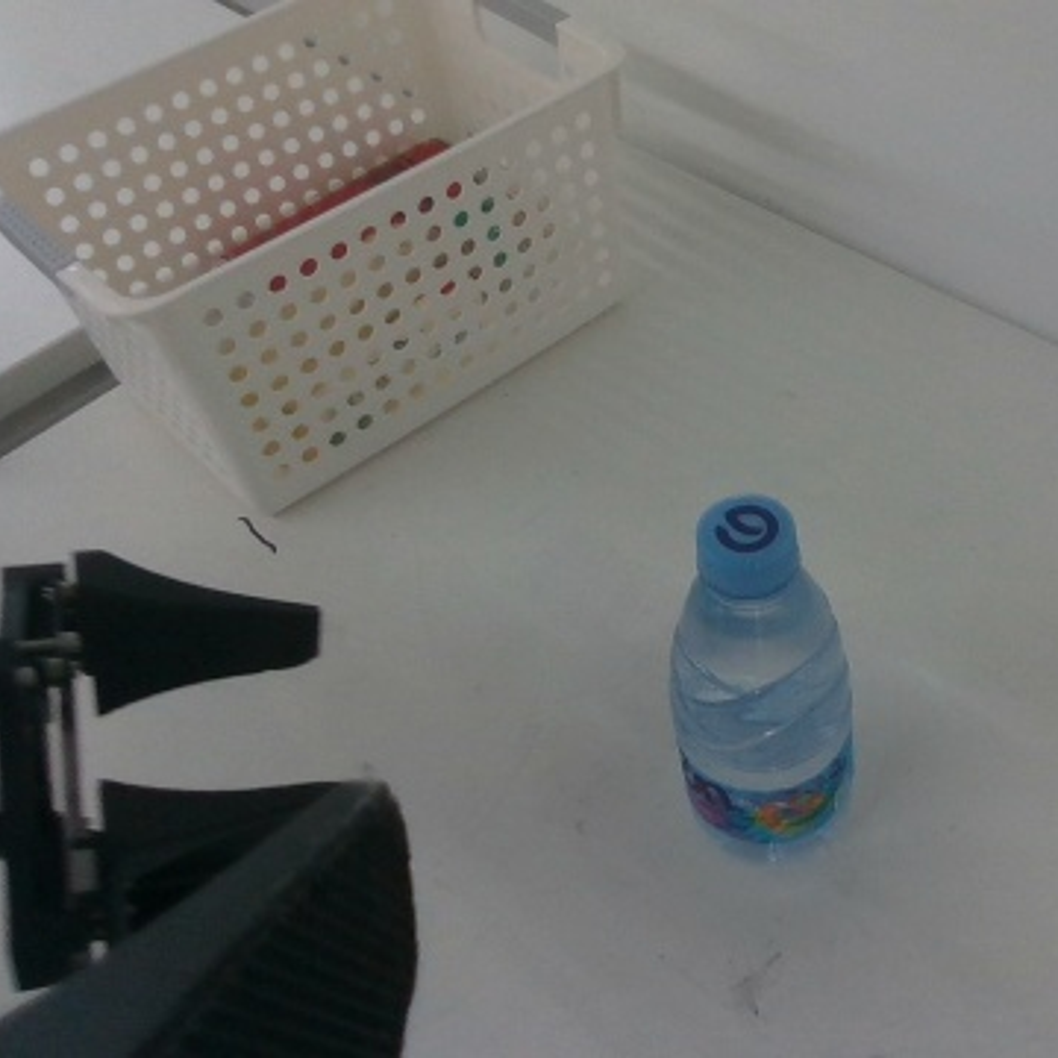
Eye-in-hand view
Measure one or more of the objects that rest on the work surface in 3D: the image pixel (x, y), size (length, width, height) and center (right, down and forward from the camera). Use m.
- clear plastic water bottle: [759, 674], [0.059, 0.036, 0.166], [0.080, 0.064, 0.444] m

